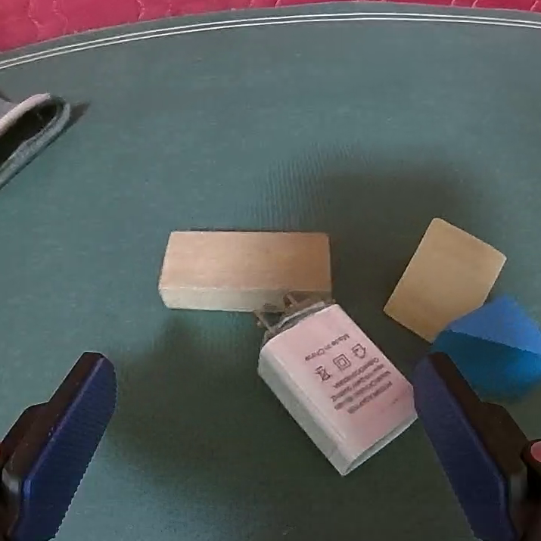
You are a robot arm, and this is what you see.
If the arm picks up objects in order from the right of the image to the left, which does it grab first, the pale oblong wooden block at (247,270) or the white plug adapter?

the white plug adapter

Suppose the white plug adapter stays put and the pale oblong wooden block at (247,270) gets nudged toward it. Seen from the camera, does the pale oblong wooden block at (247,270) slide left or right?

right

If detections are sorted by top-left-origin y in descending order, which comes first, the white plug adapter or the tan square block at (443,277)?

the white plug adapter

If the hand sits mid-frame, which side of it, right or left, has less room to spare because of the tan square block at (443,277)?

right

